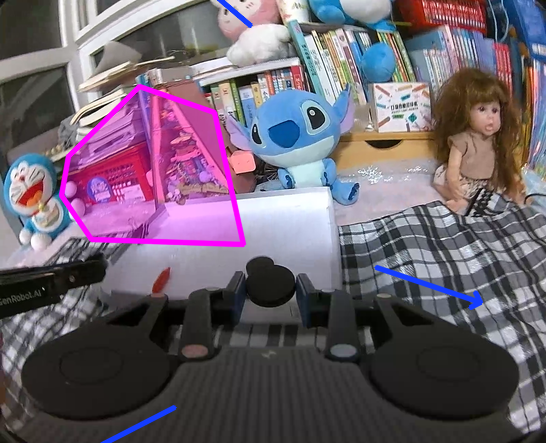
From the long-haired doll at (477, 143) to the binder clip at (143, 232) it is 23 in.
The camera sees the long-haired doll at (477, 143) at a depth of 12 in.
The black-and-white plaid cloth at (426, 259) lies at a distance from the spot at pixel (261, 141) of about 11 in.
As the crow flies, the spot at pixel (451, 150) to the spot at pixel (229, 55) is 19 in.
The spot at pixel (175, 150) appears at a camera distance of 17 in.
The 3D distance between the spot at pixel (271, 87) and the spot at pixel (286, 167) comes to 7 in.
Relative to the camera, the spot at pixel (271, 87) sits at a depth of 18 in.
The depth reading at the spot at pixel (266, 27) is 17 in.
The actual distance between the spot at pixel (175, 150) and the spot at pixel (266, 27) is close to 13 in.
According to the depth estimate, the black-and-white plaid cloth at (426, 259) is 9 in from the camera.
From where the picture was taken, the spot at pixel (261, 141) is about 15 in away.
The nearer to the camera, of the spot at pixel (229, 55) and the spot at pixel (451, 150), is the spot at pixel (451, 150).
